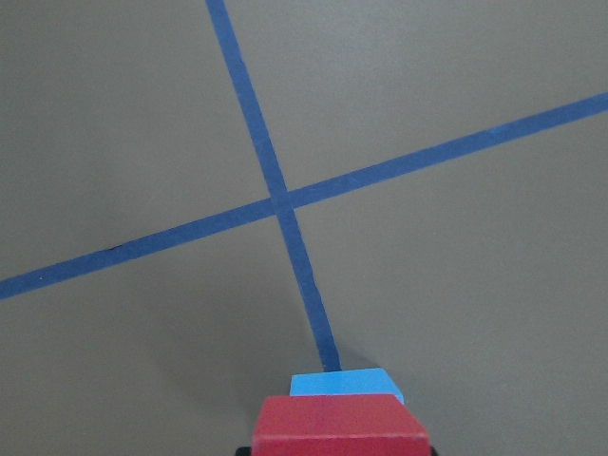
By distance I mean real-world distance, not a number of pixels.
Operator: how far point (22, 351) from point (140, 403)
Reply in plain English.
Robot: Approximately 2.7 inches.
Operator: Does point (331, 440) lie farther from the camera than point (22, 351)? Reply YES or NO.
Robot: NO
Operator: What is the distance between the camera and point (354, 232)? Reply in plain English.
Robot: Looks like 9.5 inches.
Operator: how far away is point (126, 347) from the camera in this shot
Reply in plain English.
Robot: Close to 9.3 inches.
Operator: For this image, determine the depth of point (68, 330). Reply in plain English.
Robot: It's 9.3 inches away.
Operator: distance from camera to point (1, 134)? Reply in plain English.
Robot: Point (1, 134) sits about 9.6 inches away.
